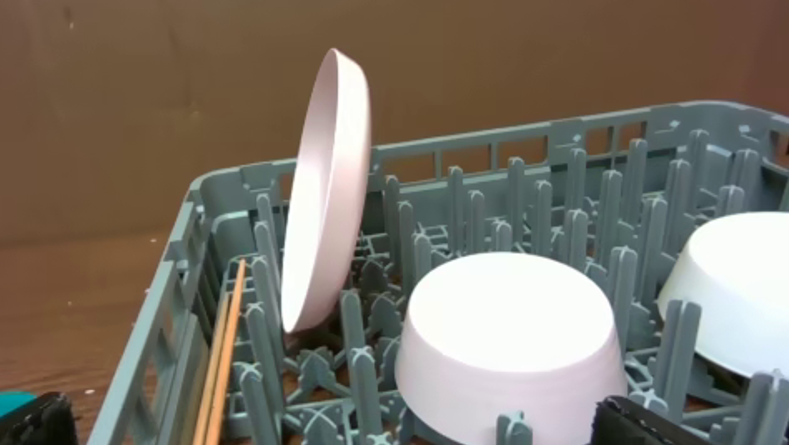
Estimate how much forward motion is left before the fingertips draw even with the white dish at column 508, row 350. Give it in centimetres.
Approx. 12.8 centimetres.
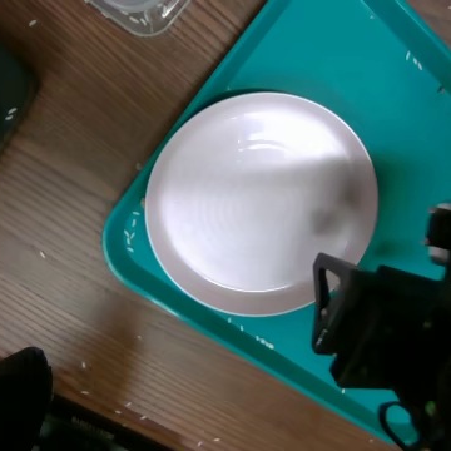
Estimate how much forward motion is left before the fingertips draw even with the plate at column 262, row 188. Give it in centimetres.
Approx. 24.4 centimetres.
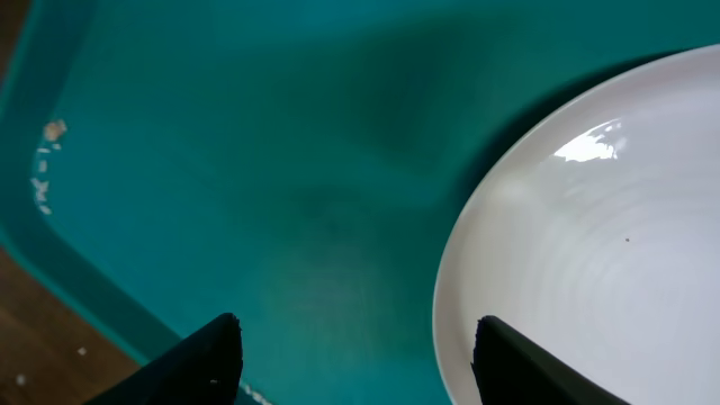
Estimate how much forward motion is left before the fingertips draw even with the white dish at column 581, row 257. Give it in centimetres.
Approx. 5.4 centimetres.
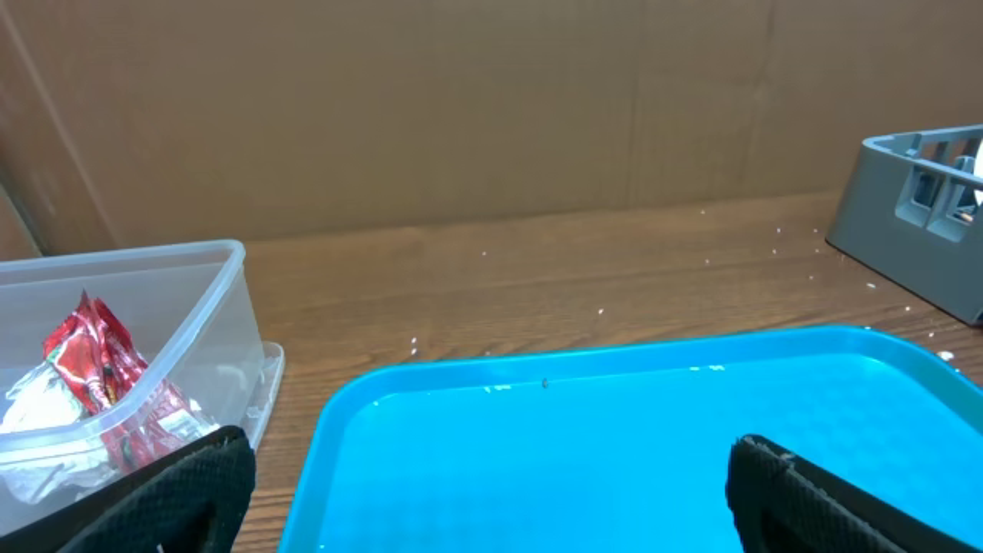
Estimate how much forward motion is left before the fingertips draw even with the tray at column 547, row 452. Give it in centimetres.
Approx. 15.5 centimetres.
